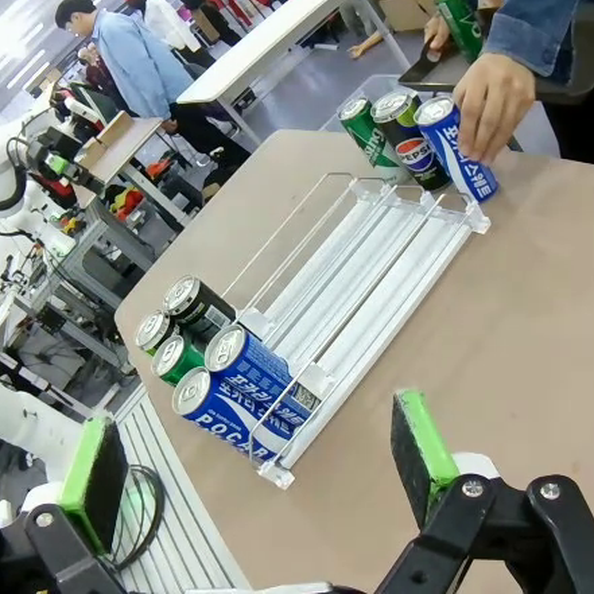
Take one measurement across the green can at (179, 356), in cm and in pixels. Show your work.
True size ≈ 5.0 cm
Opposite edges: (159, 377), (192, 345)
Apparent size = √((192 - 159)² + (377 - 345)²) = 46 px
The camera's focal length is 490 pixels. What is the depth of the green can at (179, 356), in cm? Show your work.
Depth = focal length · true size / apparent size = 490 · 5.0 / 46 = 53.3 cm
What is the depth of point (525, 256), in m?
0.48
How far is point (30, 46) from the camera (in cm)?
373.1
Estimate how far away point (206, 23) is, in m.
3.86
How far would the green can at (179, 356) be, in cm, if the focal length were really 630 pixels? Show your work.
Depth = focal length · true size / apparent size = 630 · 5.0 / 46 = 68.5 cm
